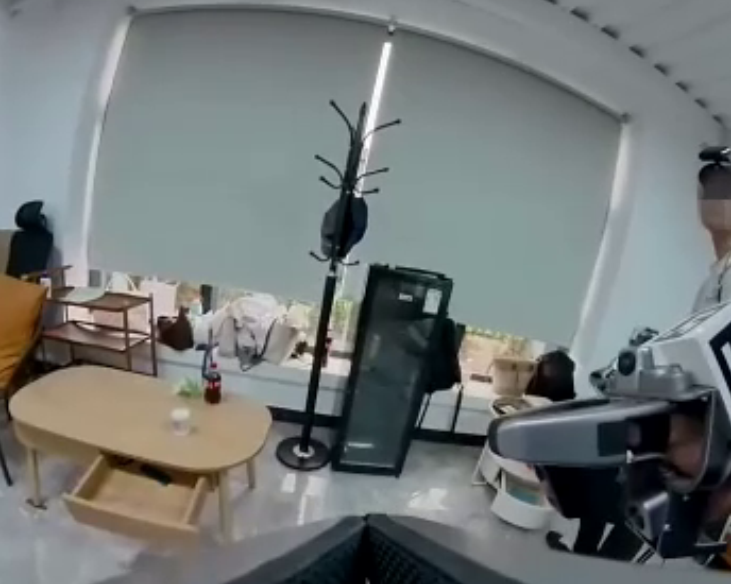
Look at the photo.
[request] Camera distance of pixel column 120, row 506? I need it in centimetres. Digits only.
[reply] 63.9
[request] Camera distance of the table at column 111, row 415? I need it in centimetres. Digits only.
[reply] 87.0
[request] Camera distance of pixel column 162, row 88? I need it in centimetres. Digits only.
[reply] 175.2
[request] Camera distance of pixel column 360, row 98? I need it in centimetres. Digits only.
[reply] 185.5
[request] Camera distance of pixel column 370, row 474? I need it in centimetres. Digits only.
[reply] 150.6
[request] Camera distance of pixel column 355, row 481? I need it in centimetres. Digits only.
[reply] 145.4
